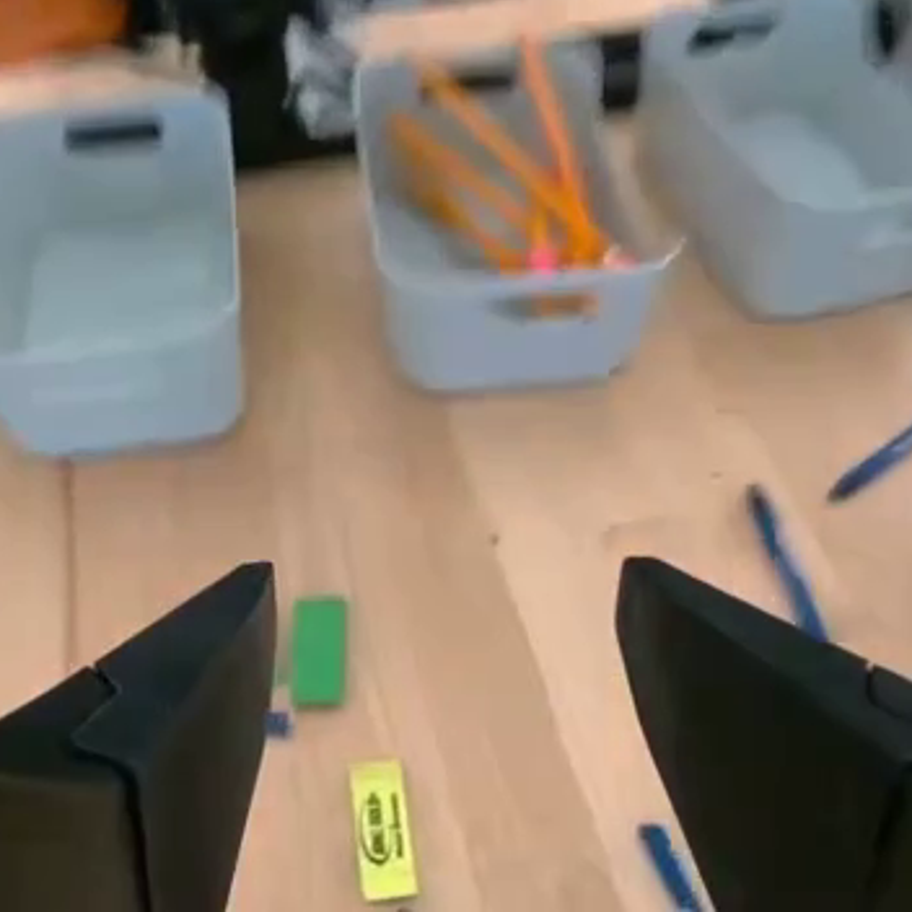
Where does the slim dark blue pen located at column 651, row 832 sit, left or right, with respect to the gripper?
That's right.
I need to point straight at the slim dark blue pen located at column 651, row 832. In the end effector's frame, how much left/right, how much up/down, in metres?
Go 0.094 m right and 0.181 m down.
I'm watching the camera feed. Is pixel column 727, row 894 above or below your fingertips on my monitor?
In the image, pixel column 727, row 894 is below the fingertips.
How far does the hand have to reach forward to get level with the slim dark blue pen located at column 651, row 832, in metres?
0.139 m.
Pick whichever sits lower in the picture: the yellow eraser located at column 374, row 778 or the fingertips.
The yellow eraser located at column 374, row 778 is lower in the picture.
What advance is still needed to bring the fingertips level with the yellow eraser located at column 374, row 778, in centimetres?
Around 15.8 cm forward.
